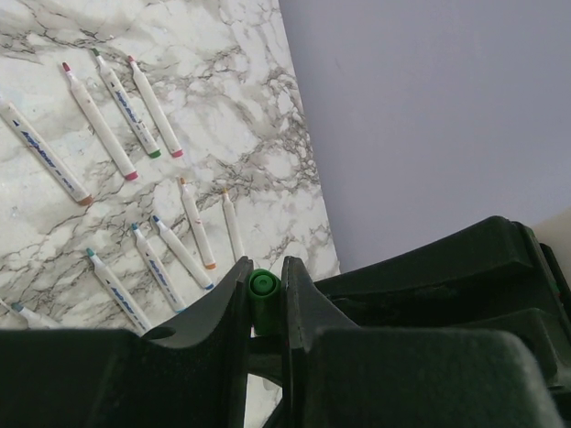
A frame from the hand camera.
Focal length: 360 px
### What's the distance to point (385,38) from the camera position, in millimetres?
648 millimetres.

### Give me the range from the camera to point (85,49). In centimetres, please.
33.2 centimetres.

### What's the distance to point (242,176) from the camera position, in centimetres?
51.4 centimetres.

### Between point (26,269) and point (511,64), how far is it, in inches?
27.5 inches.

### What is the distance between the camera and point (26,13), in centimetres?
29.2 centimetres.

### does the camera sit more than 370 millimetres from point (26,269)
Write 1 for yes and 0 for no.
0

